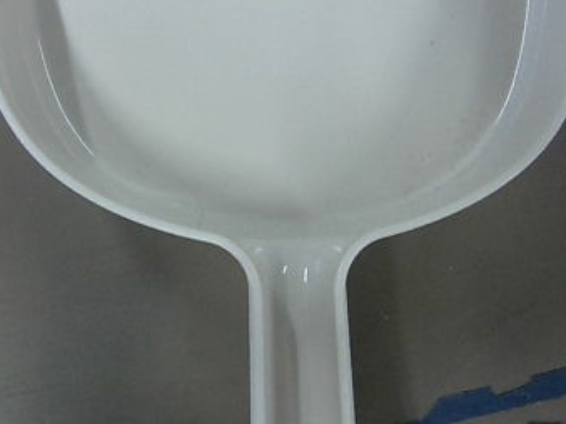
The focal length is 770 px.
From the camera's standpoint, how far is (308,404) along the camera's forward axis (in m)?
0.223

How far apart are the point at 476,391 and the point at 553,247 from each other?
0.063m

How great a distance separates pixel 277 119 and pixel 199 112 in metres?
0.030

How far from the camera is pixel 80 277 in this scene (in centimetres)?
29.9

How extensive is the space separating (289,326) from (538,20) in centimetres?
16.0

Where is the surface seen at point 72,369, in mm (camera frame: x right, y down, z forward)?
(-79, 59, 295)

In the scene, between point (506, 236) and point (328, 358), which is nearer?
point (328, 358)

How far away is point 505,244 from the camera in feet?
0.993

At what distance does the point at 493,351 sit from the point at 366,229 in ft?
0.314

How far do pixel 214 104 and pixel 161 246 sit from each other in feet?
0.193

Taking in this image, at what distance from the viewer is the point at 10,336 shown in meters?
0.296

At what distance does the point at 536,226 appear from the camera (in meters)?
0.304

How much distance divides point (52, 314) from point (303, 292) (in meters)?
0.116

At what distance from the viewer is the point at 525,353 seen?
0.974ft

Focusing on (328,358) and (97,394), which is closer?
(328,358)

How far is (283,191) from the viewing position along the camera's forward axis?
0.295m

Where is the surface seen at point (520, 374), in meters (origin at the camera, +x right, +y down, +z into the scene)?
(0.090, 0.062, 0.296)

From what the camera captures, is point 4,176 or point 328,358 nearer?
point 328,358

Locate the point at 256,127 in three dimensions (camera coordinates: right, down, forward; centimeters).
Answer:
(-1.0, -3.3, 29.8)

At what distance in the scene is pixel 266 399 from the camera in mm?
221

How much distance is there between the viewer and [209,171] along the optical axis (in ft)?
0.969
